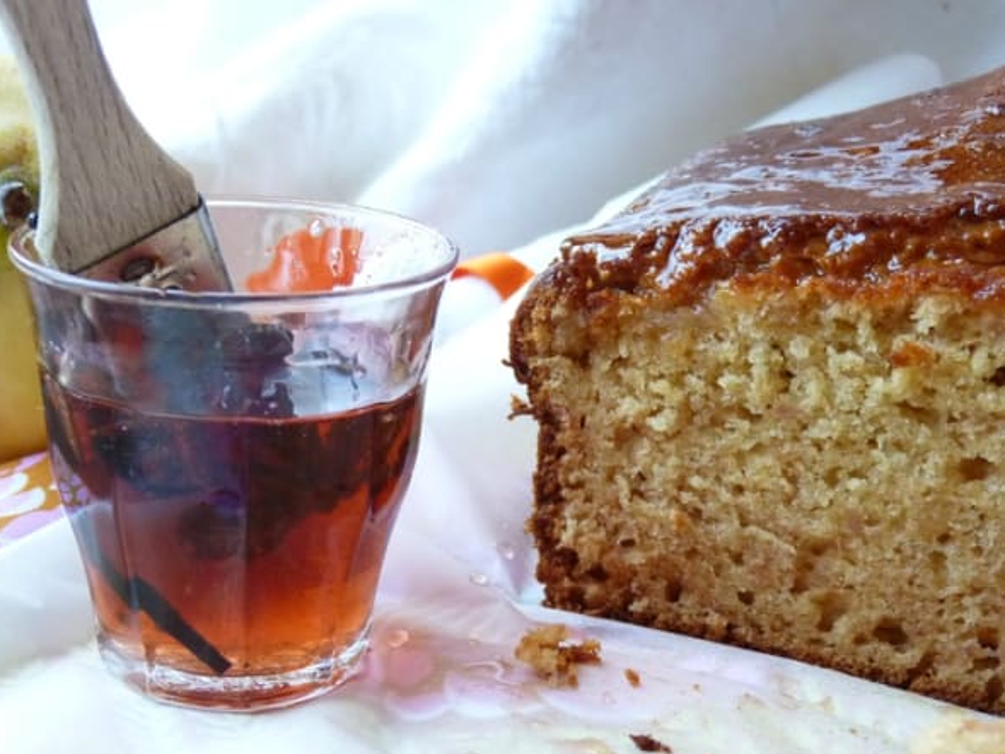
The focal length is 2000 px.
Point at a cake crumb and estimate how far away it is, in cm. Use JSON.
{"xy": [557, 654], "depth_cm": 33.8}
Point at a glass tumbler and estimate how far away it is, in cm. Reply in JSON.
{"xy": [241, 446], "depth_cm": 31.0}
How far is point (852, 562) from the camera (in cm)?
35.3
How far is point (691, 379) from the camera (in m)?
0.35
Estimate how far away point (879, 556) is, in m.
0.35
